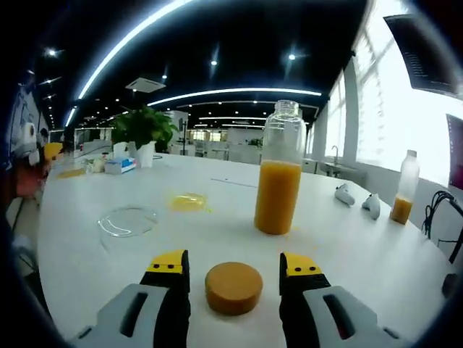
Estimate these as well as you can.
Operator: If a wiper moved leftward across the whole photo, which would it pass later, the potted plant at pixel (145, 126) or the bottle at pixel (283, 148)?
Robot: the potted plant
Operator: Which side of centre, right or left, is the only one the potted plant is present in?
Robot: left
Operator: Would the camera flash's light be stronger by the time it reached the potted plant than at the bottle at pixel (283, 148)?
Robot: no
Operator: Which side should I shove the tissue box at pixel (118, 166) from, right or left, so it slides out of the frame across the more distant side edge?
Robot: left
